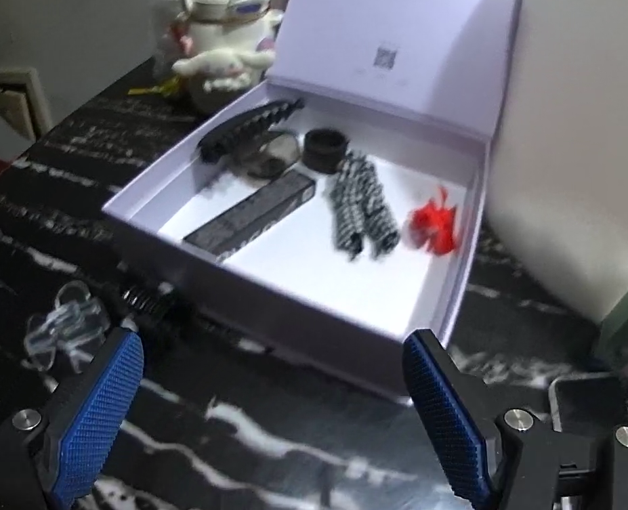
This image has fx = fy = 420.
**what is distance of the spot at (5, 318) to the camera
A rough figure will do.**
10 cm.

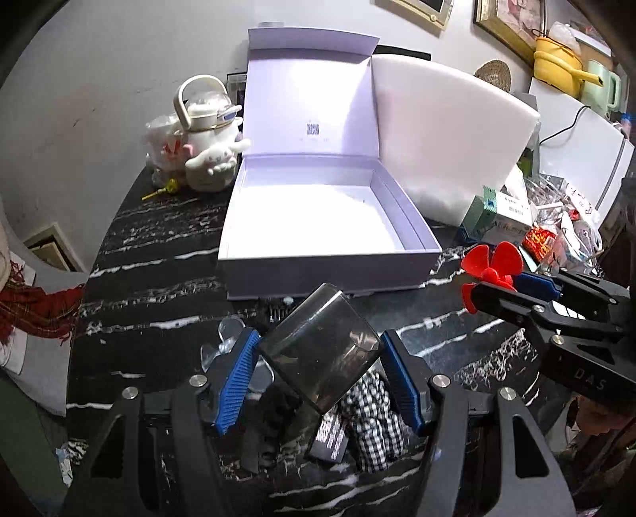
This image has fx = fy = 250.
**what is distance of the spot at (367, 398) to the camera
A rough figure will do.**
15 cm.

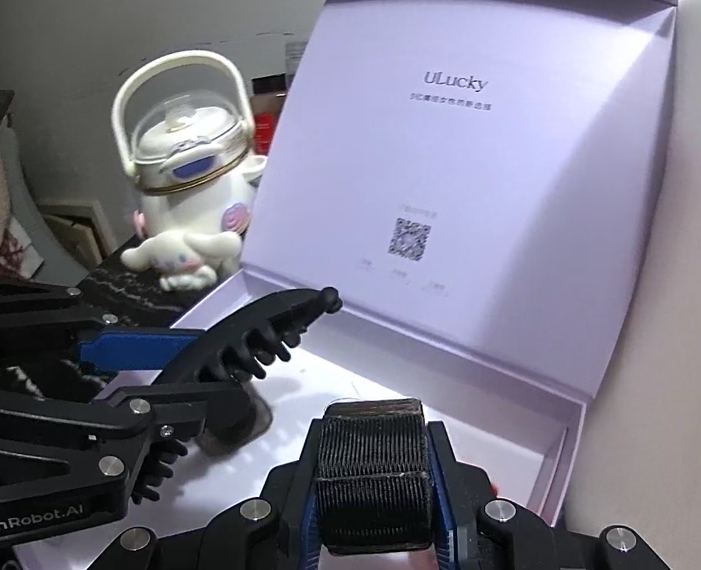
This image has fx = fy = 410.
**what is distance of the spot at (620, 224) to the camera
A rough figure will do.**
15 cm.

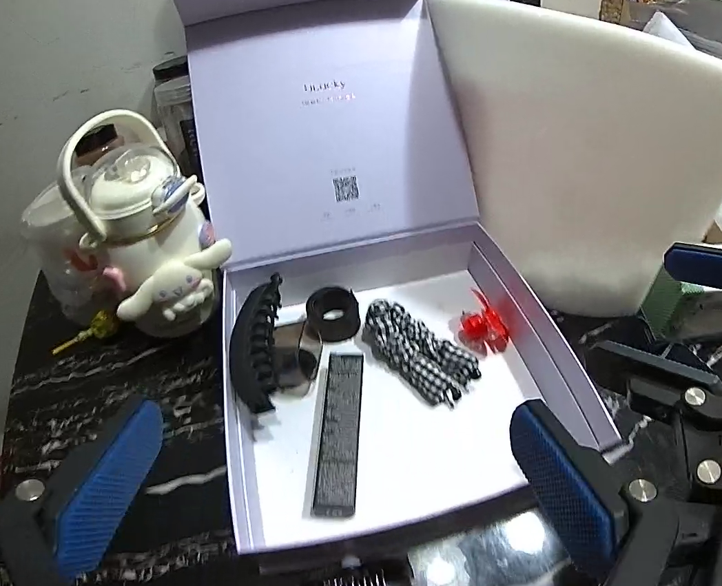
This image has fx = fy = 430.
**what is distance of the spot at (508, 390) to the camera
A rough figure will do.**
30 cm.

